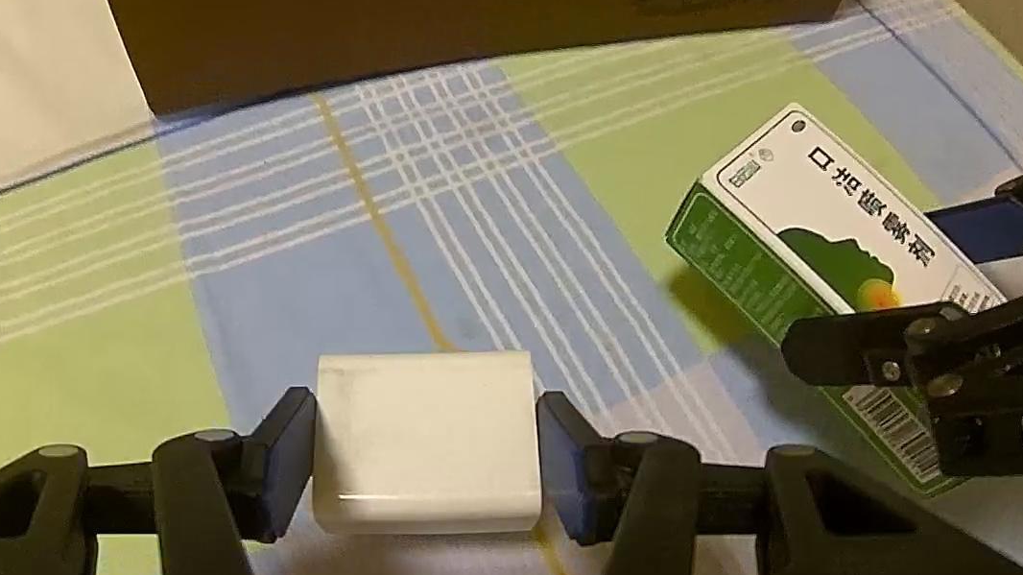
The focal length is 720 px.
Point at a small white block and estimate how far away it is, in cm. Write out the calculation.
Pixel: (427, 442)
Edge pixels: (423, 354), (427, 533)
Span in pixels = sqrt((427 - 423)**2 + (533 - 354)**2) = 179 px
Actual span ~ 4.0 cm
Distance = focal length * actual span / span in pixels = 720 * 4.0 / 179 = 16.1 cm
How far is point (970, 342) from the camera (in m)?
0.111
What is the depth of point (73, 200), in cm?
26.2
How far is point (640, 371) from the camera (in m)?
0.219
